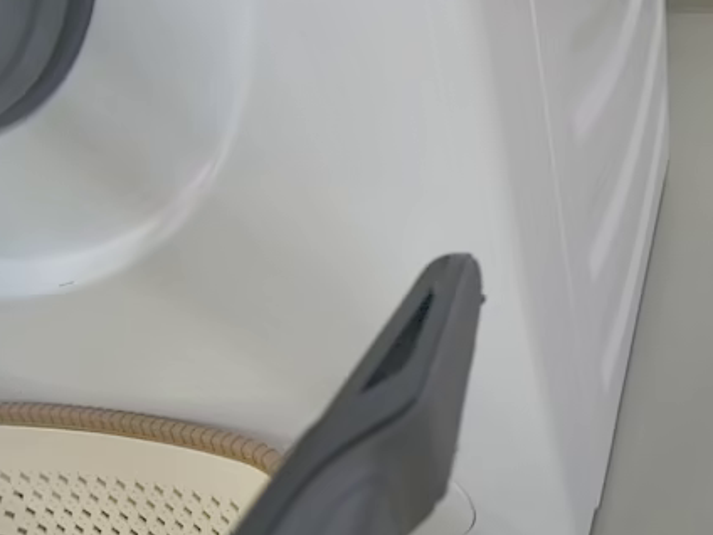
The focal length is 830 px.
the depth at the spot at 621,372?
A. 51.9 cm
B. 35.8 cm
A. 51.9 cm

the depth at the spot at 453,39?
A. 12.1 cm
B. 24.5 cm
B. 24.5 cm

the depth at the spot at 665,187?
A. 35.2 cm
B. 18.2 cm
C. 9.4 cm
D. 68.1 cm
D. 68.1 cm

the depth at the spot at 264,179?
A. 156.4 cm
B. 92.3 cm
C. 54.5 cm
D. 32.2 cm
D. 32.2 cm

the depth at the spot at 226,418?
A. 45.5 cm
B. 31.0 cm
A. 45.5 cm

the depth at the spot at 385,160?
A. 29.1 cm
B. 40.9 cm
A. 29.1 cm

